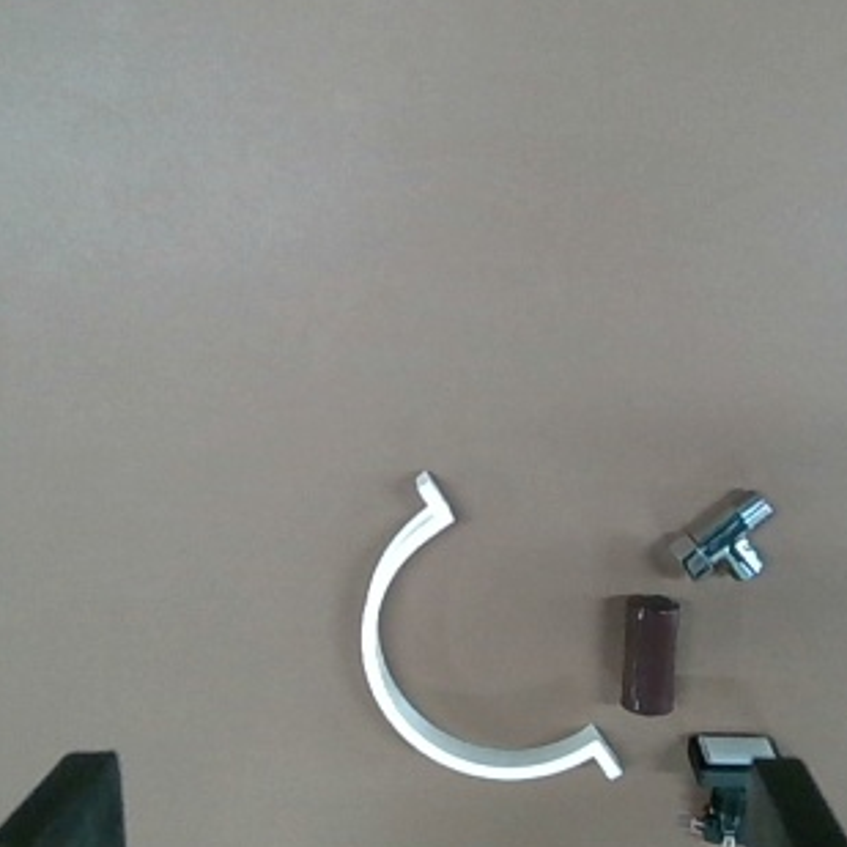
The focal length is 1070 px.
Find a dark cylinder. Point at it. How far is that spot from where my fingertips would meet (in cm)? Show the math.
Where the fingertips would meet: pixel (435, 816), depth: about 16.4 cm
Dark cylinder: pixel (648, 661), depth: about 58.1 cm
Ahead = object depth - fingertip depth = 58.1 - 16.4 = 41.7 cm
Right of the fingertips: about 9.0 cm
Down from the fingertips: about 7.3 cm
Distance = sqrt(ahead^2 + right^2 + down^2) = sqrt(41.7^2 + 9.0^2 + 7.3^2) = 43.3 cm
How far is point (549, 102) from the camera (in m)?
0.561
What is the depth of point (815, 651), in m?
0.609
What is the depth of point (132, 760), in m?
0.595
